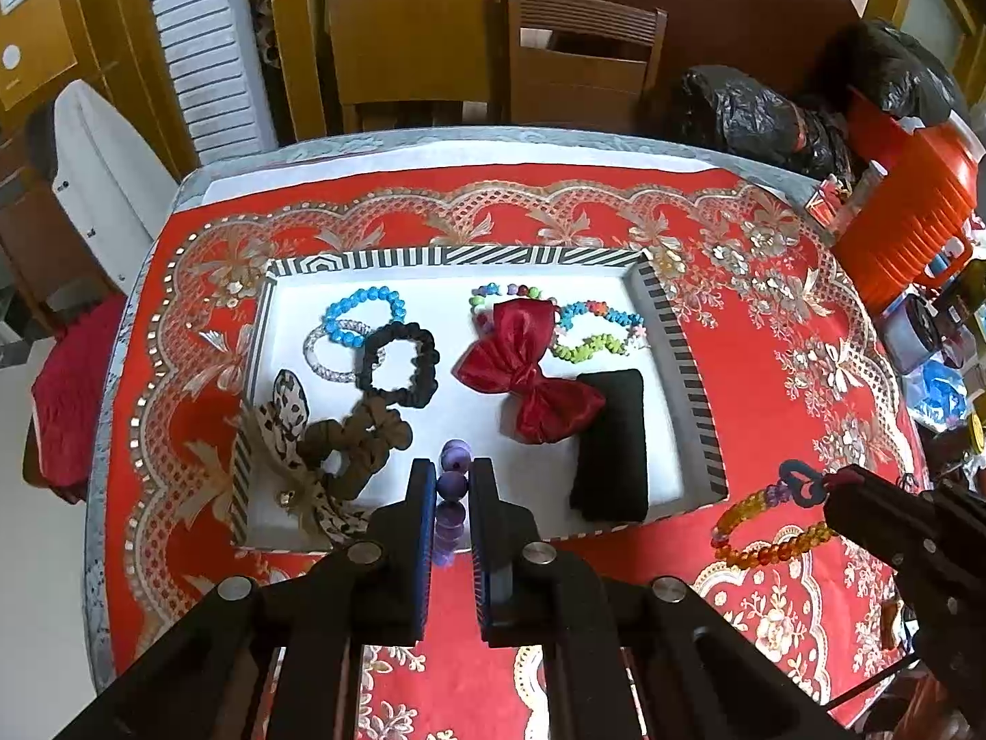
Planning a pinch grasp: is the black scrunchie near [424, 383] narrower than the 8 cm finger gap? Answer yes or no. yes
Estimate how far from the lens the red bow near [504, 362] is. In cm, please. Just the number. 30.4
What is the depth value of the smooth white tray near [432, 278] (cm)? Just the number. 35.6
